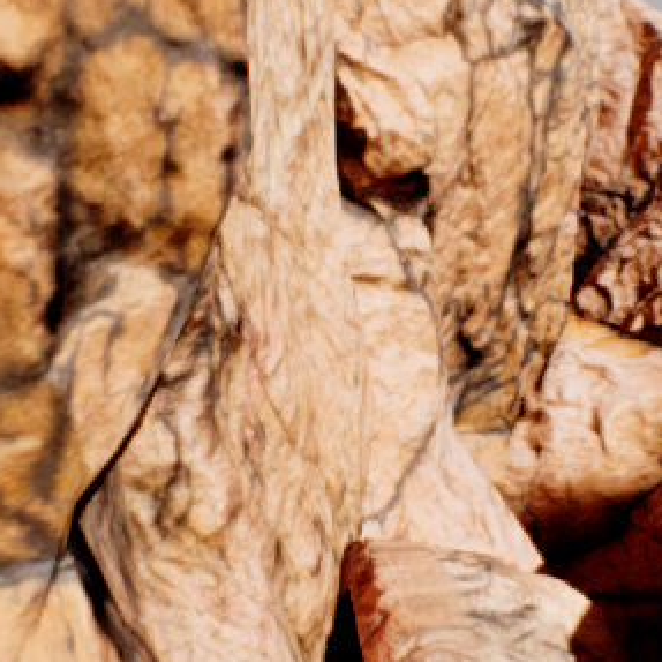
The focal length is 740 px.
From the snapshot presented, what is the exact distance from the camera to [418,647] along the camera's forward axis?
13.8 meters

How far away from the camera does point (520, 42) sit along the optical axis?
993 inches

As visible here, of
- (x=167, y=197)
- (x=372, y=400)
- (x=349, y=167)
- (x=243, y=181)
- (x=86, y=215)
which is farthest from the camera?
(x=349, y=167)

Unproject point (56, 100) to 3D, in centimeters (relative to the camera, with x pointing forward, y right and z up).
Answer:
(622, -223, 188)

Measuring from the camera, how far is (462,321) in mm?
28860

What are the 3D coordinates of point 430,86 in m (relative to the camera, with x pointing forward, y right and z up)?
(22.47, 3.05, 7.36)

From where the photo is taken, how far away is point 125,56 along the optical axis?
21.6ft

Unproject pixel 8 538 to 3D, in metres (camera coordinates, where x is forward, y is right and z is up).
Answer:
(7.52, -3.24, -2.10)

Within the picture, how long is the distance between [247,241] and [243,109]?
6166mm

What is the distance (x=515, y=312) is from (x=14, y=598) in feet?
86.0

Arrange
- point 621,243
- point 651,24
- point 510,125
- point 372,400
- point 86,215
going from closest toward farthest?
point 86,215 → point 372,400 → point 510,125 → point 621,243 → point 651,24

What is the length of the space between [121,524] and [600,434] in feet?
86.0

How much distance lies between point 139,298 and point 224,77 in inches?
94.7

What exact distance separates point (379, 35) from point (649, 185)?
87.2 feet

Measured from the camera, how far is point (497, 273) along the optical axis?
2889 cm

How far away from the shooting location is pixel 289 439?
15018mm

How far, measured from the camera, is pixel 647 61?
1728 inches

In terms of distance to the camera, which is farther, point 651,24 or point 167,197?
point 651,24

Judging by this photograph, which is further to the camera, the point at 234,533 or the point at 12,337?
the point at 234,533

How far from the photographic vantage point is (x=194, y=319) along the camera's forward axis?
36.0ft

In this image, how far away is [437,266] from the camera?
2568 cm

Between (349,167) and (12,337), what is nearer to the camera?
(12,337)

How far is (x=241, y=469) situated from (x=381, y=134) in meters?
12.3
